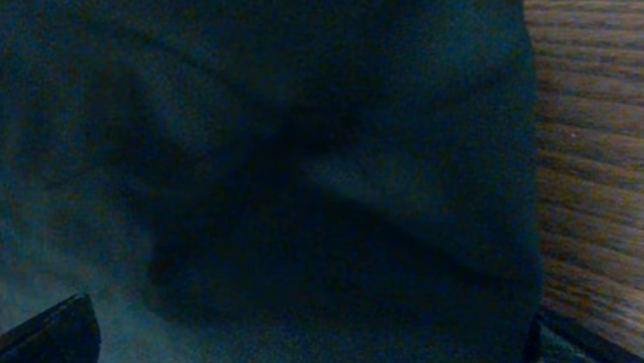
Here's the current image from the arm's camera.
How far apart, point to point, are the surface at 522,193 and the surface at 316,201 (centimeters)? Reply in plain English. Best guess: 4.9 cm.
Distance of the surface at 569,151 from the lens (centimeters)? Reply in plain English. Looks like 9.2 cm.
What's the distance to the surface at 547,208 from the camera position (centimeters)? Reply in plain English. About 9.5 cm from the camera.
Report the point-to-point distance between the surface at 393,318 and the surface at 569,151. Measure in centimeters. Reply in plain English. Close to 5.3 cm.
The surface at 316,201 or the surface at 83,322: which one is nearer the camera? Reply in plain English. The surface at 83,322 is nearer.
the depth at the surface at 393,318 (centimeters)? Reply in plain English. Estimated at 9.4 cm.
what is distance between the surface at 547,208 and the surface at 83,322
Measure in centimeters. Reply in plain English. My estimate is 10.7 cm.
